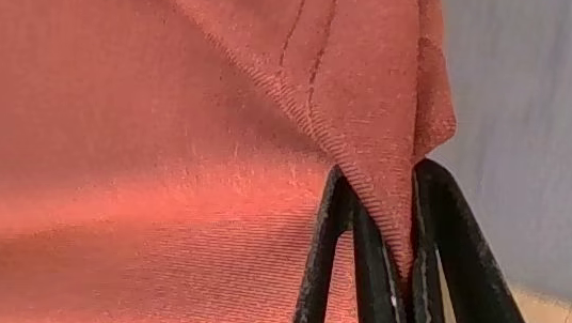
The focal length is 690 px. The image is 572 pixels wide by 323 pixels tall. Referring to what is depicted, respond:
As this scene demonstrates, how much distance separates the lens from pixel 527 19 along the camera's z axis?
0.951 ft

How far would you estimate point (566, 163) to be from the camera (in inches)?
11.80

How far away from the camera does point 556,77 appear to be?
293mm

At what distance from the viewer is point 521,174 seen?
0.306m

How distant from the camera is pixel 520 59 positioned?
29.4cm

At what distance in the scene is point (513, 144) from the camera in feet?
0.997

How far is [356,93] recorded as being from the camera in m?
0.136
